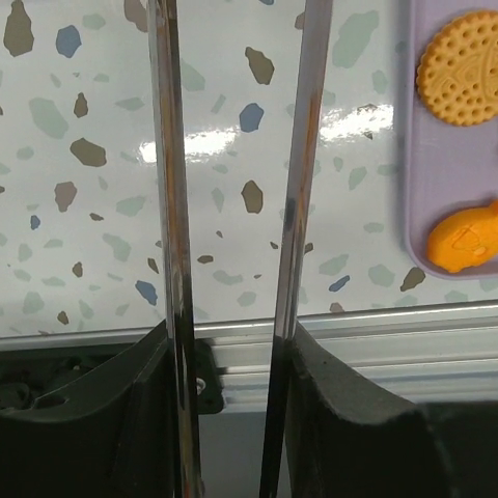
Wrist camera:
Suppose a robot drags the round cookie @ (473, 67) a little to the left. Relative to the image, is that toward the centre or away from the centre? -> toward the centre
For a person standing where the camera is and facing the same way, which hand, right or left, is farther from the round cookie? -> left
